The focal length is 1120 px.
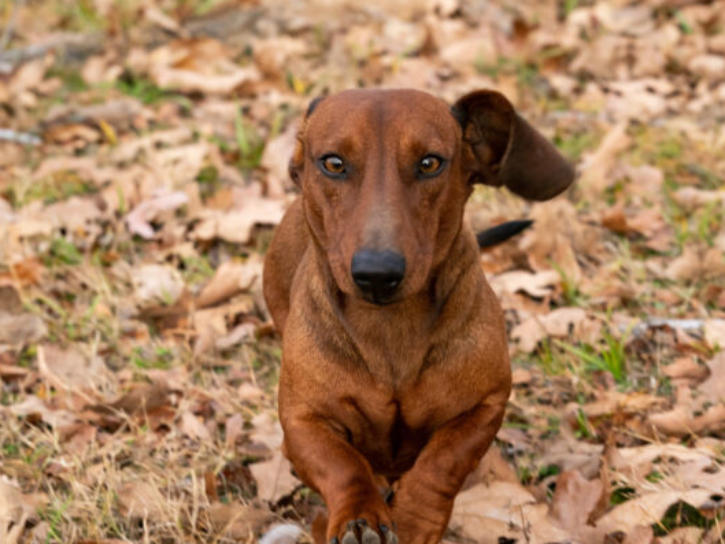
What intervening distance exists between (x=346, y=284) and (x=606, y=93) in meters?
3.64

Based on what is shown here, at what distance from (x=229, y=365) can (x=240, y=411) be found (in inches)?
13.4

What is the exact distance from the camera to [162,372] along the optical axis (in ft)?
12.4

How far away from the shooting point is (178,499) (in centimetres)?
310

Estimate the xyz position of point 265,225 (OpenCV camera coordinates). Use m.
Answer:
(-0.40, -0.19, 4.68)

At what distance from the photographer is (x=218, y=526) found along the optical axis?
296 cm

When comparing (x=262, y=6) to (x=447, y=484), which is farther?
(x=262, y=6)

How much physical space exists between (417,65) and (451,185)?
10.9ft

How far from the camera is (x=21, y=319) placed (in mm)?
4107

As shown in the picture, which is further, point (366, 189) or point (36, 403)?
point (36, 403)

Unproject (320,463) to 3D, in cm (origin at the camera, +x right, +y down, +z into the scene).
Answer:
(-10, 45, 264)

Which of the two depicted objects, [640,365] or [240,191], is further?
[240,191]

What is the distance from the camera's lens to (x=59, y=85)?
6.07m

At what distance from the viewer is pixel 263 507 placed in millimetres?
3094

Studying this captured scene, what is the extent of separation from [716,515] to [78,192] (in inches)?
130

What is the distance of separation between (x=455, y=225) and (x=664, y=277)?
176 cm

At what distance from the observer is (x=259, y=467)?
3.20 m

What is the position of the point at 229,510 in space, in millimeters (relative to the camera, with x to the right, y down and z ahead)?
(-353, 633, 2982)

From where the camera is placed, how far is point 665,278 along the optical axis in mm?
4207

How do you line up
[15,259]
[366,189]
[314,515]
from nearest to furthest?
[366,189], [314,515], [15,259]

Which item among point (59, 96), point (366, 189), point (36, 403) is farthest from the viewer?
point (59, 96)

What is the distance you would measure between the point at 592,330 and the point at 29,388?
1922mm

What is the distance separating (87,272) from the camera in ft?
14.4
